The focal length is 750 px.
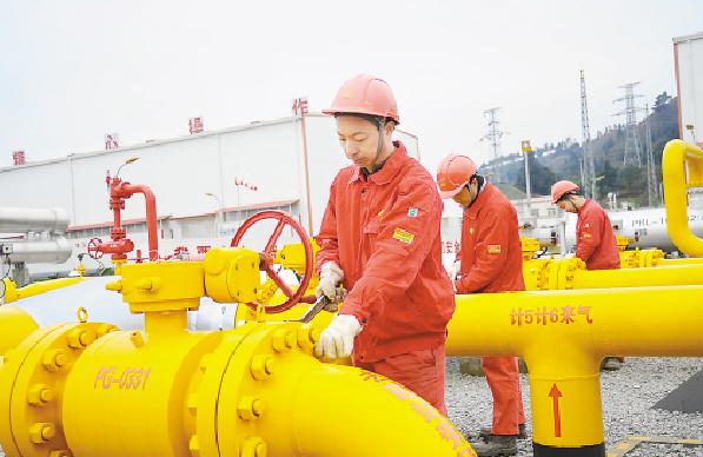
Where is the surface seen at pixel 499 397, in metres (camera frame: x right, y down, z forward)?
(0.81, 0.92, 4.10)

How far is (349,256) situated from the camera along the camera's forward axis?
102 inches

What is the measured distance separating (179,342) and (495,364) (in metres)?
2.57

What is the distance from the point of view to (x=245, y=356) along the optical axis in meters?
1.68

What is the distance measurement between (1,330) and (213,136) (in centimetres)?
2385

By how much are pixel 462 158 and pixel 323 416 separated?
289 centimetres

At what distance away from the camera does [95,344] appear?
202 centimetres

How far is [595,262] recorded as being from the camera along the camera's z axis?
21.3ft

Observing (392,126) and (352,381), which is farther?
(392,126)

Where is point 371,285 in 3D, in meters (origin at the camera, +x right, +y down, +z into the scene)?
(0.06, 0.16, 2.08)

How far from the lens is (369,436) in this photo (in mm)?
1623

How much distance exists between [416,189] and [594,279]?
4.14m

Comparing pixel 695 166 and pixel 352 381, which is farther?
pixel 695 166

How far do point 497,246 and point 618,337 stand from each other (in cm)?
109

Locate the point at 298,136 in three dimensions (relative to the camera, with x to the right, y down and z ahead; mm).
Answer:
(-1787, -3116, 25373)

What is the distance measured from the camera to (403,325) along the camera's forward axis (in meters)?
2.40

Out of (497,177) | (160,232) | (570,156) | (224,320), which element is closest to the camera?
(224,320)

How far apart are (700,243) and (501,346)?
15.5 feet

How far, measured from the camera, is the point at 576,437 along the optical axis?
10.6 feet

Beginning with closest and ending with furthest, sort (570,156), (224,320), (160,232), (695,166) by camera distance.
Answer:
1. (224,320)
2. (695,166)
3. (160,232)
4. (570,156)

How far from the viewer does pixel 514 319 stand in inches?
133

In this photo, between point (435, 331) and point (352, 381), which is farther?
point (435, 331)

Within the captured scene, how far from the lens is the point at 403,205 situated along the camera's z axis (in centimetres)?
227
